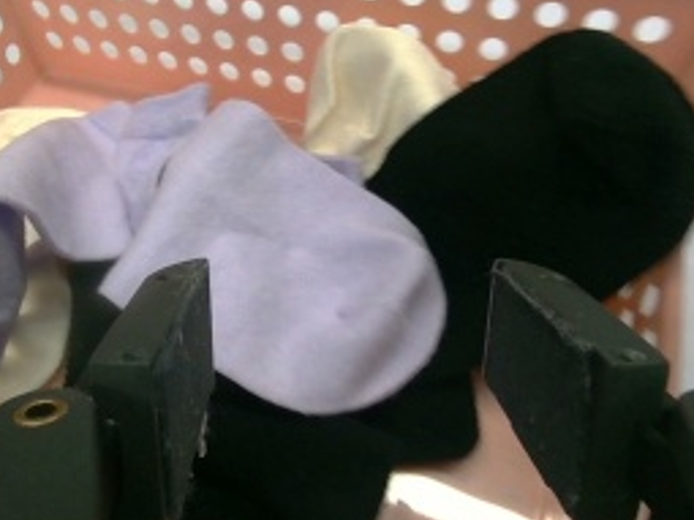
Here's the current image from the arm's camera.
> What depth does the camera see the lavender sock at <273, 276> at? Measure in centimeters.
approximately 18.1 centimeters
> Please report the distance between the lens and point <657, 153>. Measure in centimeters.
approximately 15.3 centimeters
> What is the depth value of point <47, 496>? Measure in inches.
approximately 2.1 inches
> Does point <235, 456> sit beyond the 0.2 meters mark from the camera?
no
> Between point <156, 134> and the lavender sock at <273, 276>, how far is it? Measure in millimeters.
approximately 95 millimeters
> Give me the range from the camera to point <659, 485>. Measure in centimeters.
approximately 6.9 centimeters
